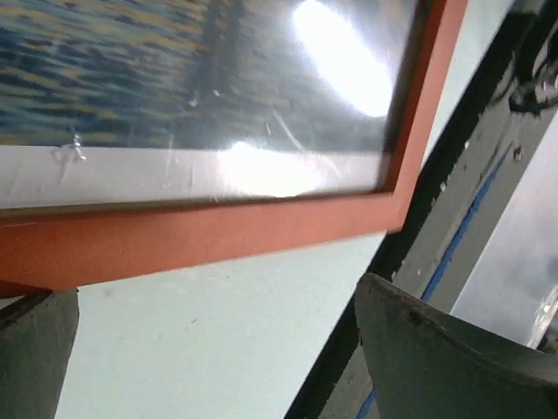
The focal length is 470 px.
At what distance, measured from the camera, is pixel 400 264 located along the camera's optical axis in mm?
319

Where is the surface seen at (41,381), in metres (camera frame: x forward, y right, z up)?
(0.109, -0.059, -0.043)

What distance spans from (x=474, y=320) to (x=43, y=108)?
1.466 feet

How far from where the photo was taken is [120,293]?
0.525 ft

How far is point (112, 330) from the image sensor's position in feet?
0.533

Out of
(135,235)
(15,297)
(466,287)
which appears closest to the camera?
(15,297)

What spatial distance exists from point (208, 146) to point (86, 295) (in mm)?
66

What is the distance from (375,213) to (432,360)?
0.169 metres

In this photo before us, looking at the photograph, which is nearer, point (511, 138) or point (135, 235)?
point (135, 235)

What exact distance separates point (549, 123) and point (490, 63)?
0.141 metres

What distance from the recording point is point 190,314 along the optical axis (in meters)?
0.191

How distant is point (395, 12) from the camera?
0.721 feet

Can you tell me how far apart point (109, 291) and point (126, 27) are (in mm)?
85

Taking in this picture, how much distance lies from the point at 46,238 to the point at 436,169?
0.836ft

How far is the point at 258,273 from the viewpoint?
21.5 centimetres

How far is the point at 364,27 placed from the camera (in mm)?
196

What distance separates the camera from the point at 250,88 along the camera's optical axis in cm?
17.0

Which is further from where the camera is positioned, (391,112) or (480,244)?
(480,244)

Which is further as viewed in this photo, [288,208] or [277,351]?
[277,351]

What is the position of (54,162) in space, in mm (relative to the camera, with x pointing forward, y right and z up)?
(125, -63, 13)

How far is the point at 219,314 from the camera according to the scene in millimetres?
204

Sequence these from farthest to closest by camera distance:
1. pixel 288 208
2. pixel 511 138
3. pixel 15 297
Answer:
pixel 511 138
pixel 288 208
pixel 15 297

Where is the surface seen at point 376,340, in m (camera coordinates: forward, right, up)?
(0.132, 0.026, -0.036)
